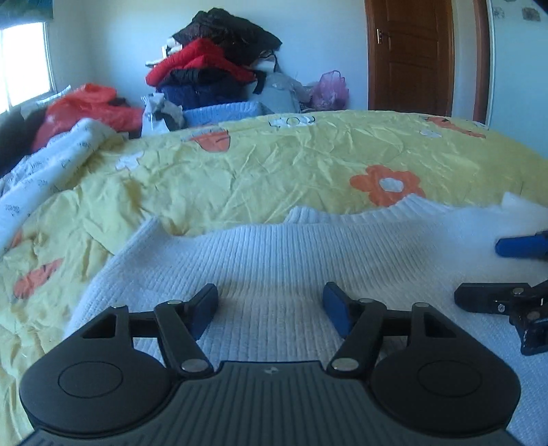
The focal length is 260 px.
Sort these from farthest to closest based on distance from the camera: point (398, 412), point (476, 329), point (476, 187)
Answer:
point (476, 187)
point (476, 329)
point (398, 412)

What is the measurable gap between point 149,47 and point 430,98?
2.593m

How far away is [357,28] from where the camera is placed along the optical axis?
153.7cm

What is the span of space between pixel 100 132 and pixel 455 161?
0.701 metres

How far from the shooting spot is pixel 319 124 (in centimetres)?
46.4

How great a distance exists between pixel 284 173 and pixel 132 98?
8.049 ft

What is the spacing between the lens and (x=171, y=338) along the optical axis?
72mm

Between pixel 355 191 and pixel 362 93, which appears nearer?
pixel 355 191

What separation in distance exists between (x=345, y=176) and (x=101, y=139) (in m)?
0.516

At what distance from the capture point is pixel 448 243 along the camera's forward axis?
17.9cm

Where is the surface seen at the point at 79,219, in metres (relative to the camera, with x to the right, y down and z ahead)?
(-0.253, -0.012, 0.269)

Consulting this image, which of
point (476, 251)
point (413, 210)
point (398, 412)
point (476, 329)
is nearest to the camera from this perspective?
point (398, 412)

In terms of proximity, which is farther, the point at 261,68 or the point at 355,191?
the point at 261,68

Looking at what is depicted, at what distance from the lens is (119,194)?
0.274 meters

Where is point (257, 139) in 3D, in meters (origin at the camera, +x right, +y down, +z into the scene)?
(-0.021, -0.149, 0.409)

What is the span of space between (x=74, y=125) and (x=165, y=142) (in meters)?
0.384

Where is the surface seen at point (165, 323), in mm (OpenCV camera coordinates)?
(-37, 33, 80)

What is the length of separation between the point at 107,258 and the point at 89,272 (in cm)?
2.3

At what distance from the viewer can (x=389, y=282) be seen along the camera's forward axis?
0.154 m

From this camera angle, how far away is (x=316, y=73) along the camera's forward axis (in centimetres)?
181.9

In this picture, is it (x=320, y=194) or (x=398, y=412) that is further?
(x=320, y=194)

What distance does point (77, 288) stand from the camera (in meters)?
0.175

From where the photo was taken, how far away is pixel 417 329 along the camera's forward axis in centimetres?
7.2
